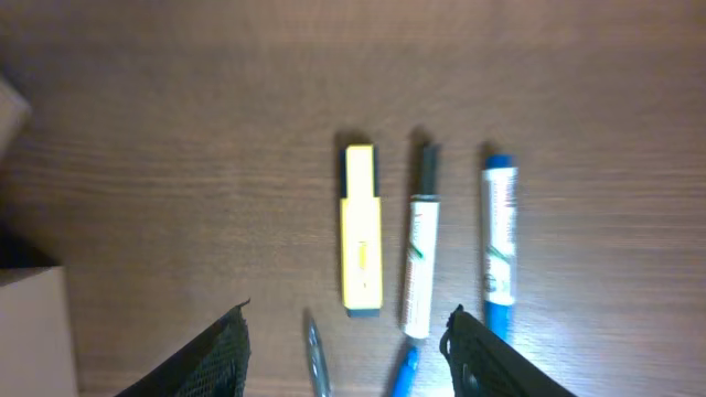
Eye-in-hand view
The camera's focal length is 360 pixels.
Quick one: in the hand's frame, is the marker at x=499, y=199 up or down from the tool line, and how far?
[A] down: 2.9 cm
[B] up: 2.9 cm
[A] down: 2.9 cm
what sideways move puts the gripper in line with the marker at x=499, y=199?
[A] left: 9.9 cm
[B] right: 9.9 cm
[B] right: 9.9 cm
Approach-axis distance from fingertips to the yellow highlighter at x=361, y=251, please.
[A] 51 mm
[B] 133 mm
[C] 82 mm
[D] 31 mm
[B] 133 mm
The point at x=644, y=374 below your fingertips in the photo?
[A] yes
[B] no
[A] yes
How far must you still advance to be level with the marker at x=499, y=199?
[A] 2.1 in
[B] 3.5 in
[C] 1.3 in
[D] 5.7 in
[D] 5.7 in
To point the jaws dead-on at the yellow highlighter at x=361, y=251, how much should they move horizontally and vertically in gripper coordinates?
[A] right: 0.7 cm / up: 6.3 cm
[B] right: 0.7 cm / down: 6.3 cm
[B] right: 0.7 cm / down: 6.3 cm
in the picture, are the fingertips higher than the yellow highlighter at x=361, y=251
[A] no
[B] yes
[A] no
